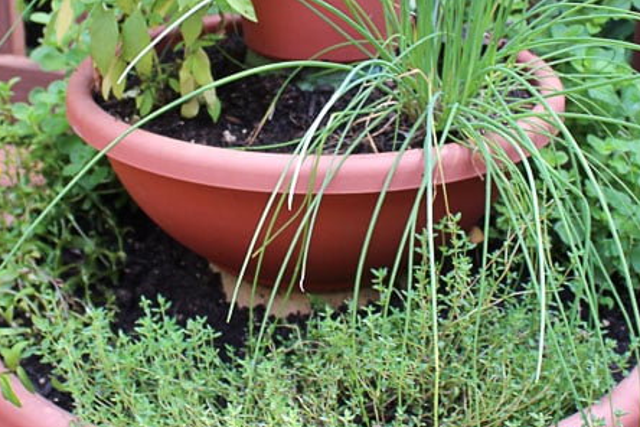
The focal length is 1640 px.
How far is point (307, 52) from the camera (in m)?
1.548
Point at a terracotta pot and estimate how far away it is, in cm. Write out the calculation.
Position in the image: (287, 195)
Opposite edges: (71, 126), (482, 208)
Size in the image = √((482 - 71)² + (208 - 126)²) = 419 px
True size ≈ 35.9 cm
Distance from the camera = focal length · true size / size in the image = 1640 · 35.9 / 419 = 140.5 cm
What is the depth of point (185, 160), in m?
1.382
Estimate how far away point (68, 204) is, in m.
1.640
